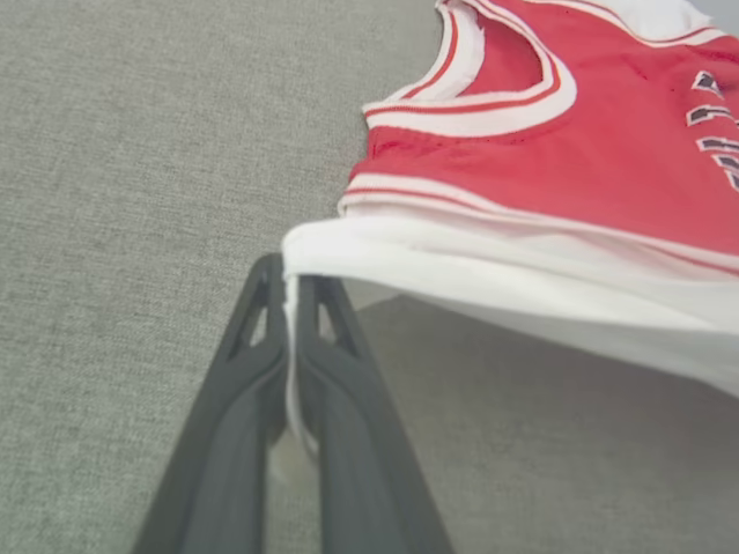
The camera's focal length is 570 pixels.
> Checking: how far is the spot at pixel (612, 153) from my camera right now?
About 262mm
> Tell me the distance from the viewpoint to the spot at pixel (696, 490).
About 199mm
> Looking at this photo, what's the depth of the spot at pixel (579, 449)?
About 193mm
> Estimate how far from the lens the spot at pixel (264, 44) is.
About 266mm
